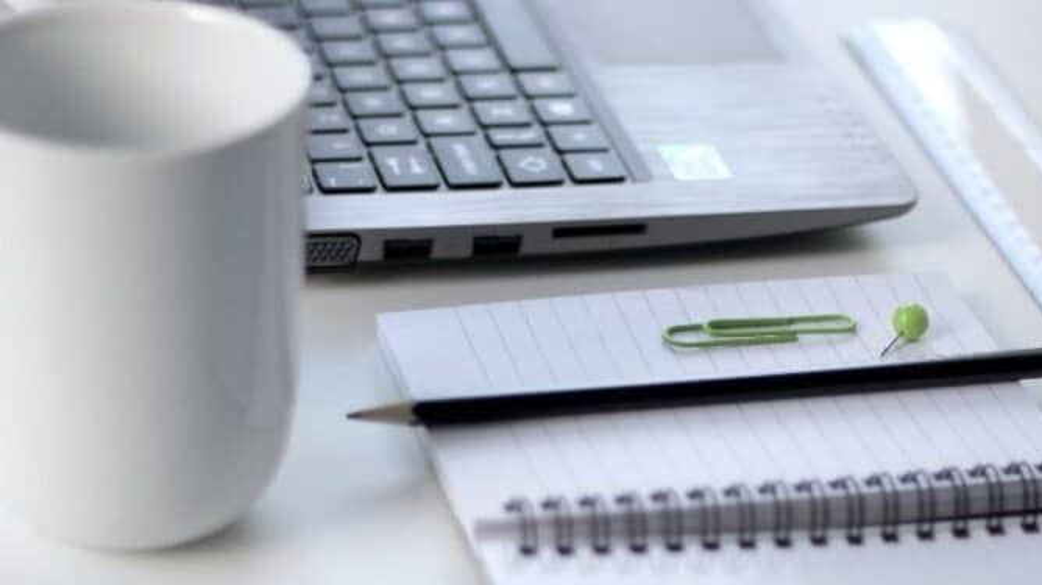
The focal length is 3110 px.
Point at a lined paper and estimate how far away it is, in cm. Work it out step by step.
Location: (704, 431)
Edge pixels: (411, 393), (1034, 406)
Apparent size = √((1034 − 411)² + (406 − 393)²) = 623 px
Physical size ≈ 15.1 cm
Distance from the camera = focal length × physical size ÷ apparent size = 3110 × 15.1 ÷ 623 = 75.4 cm
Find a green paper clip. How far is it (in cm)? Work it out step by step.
Location: (755, 331)
Edge pixels: (663, 337), (855, 323)
Apparent size = √((855 − 663)² + (337 − 323)²) = 193 px
Physical size ≈ 4.8 cm
Distance from the camera = focal length × physical size ÷ apparent size = 3110 × 4.8 ÷ 193 = 77.3 cm
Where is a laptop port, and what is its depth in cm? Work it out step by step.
Location: (598, 231)
Edge pixels: (554, 233), (648, 228)
Apparent size = √((648 − 554)² + (233 − 228)²) = 94 px
Physical size ≈ 2.4 cm
Distance from the camera = focal length × physical size ÷ apparent size = 3110 × 2.4 ÷ 94 = 79.4 cm
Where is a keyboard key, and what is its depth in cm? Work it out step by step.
Location: (467, 163)
Edge pixels: (429, 144), (503, 180)
Apparent size = √((503 − 429)² + (180 − 144)²) = 82 px
Physical size ≈ 2.1 cm
Distance from the camera = focal length × physical size ÷ apparent size = 3110 × 2.1 ÷ 82 = 79.6 cm
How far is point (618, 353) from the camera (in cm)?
76.6
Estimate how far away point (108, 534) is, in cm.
69.0
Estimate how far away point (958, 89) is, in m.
0.93
